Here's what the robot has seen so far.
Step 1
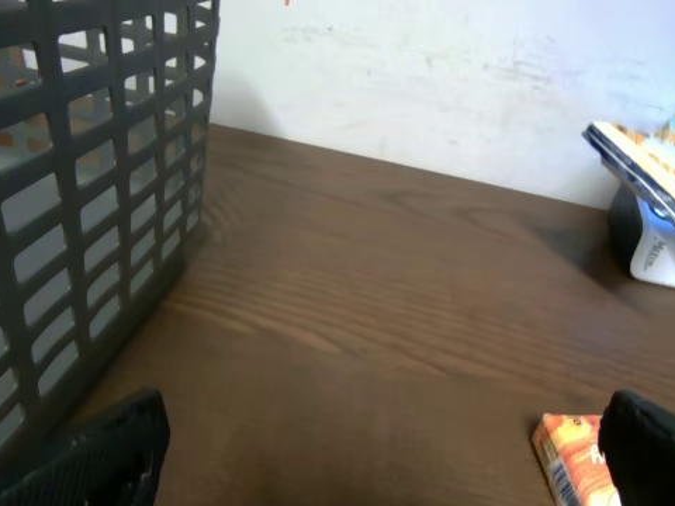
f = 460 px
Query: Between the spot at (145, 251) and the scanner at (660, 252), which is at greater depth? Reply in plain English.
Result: Between the spot at (145, 251) and the scanner at (660, 252), the one lying at greater depth is the scanner at (660, 252).
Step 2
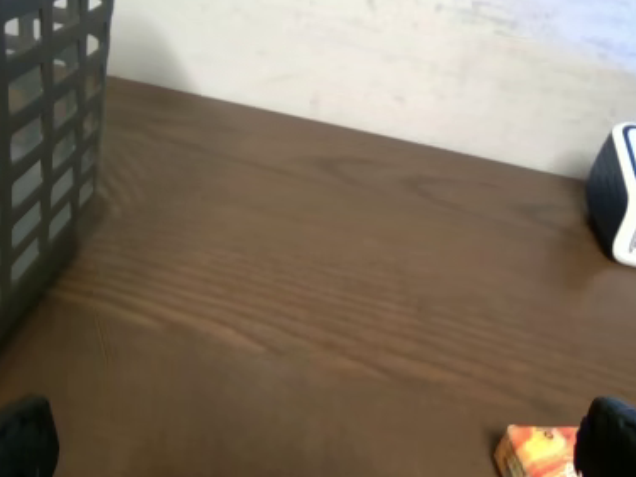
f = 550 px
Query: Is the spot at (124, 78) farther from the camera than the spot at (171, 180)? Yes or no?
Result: Yes.
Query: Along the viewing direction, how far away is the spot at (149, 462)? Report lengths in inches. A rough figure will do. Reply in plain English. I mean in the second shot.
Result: The depth at the spot at (149, 462) is 10 in.
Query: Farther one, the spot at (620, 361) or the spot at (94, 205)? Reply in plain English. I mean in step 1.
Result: Comparing the spot at (620, 361) with the spot at (94, 205), the object at greater depth is the spot at (620, 361).
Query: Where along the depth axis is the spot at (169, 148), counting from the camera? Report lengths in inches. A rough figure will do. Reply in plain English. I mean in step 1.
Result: Along the camera's viewing axis, the spot at (169, 148) is 11 in out.
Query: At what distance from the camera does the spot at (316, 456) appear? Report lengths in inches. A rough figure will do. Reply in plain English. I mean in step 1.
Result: From the lens, the spot at (316, 456) is about 10 in away.
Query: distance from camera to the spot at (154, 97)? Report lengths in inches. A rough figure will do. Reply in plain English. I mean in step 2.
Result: The camera sees the spot at (154, 97) at a depth of 23 in.
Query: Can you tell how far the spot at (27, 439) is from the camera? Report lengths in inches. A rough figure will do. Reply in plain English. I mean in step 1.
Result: The spot at (27, 439) lies at roughly 9 in from the camera.
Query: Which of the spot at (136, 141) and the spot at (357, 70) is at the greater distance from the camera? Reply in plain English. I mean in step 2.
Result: Measured from the camera, the farther of the spot at (136, 141) and the spot at (357, 70) is the spot at (357, 70).
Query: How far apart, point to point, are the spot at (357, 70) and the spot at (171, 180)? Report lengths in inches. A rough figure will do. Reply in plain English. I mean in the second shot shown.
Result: The direct distance between the spot at (357, 70) and the spot at (171, 180) works out to 9 in.
